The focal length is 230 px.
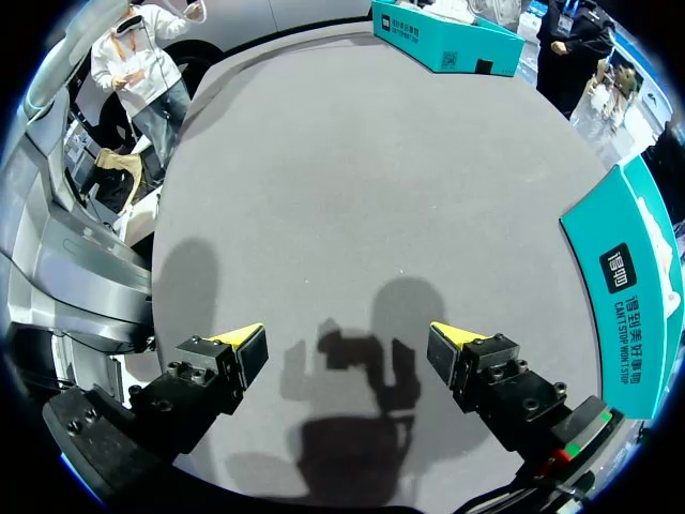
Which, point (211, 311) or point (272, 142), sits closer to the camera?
point (211, 311)

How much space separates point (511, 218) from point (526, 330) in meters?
0.14

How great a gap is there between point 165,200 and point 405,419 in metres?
0.48

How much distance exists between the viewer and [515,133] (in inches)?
11.38

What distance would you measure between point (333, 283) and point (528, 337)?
233mm

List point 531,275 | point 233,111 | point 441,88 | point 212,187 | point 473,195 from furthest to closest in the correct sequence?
1. point 233,111
2. point 441,88
3. point 212,187
4. point 473,195
5. point 531,275

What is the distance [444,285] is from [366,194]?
0.14m

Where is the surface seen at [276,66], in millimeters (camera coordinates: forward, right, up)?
(454, -194, 490)

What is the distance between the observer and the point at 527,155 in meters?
0.27

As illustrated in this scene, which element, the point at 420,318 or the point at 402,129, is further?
the point at 402,129

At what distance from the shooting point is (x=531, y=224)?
0.746ft

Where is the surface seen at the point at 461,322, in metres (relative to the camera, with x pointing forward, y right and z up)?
(0.200, 0.115, -0.077)

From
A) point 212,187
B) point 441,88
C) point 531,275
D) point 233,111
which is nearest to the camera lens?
point 531,275

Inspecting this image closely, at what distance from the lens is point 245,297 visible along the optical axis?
0.763 feet

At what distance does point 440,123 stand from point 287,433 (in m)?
0.47

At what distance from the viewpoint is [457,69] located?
359mm

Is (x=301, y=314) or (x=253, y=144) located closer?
(x=301, y=314)

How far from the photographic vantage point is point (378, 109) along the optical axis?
32.6 centimetres

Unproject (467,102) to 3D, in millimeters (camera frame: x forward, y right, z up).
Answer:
(325, 228, 276)

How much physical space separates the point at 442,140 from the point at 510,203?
0.13 meters

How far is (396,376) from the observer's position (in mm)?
188

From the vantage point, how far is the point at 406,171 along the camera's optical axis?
0.27 metres

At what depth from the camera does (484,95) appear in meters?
0.33
